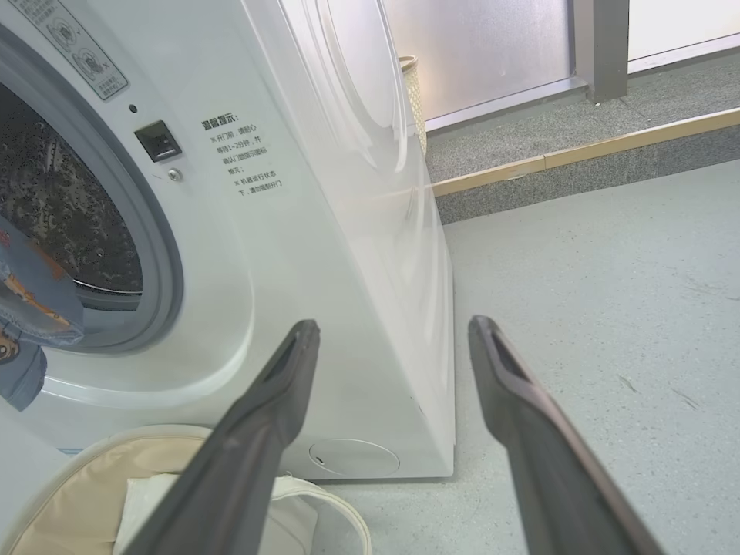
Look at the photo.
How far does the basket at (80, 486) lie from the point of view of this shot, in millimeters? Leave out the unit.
485
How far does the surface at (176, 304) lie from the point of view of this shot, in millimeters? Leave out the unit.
363
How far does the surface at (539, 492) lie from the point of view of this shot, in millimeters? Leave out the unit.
64
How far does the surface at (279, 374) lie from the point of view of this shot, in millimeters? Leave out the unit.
89
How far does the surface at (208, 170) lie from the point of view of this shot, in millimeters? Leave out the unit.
242
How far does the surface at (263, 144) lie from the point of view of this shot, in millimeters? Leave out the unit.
225
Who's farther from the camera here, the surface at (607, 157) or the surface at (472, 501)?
surface at (607, 157)
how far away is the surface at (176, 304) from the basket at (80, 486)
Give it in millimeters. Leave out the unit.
326
